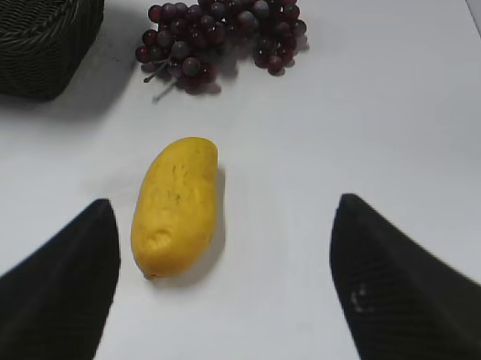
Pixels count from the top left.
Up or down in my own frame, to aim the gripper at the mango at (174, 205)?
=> down
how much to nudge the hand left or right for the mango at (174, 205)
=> 3.6 cm to the left
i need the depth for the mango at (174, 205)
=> 32.5 cm
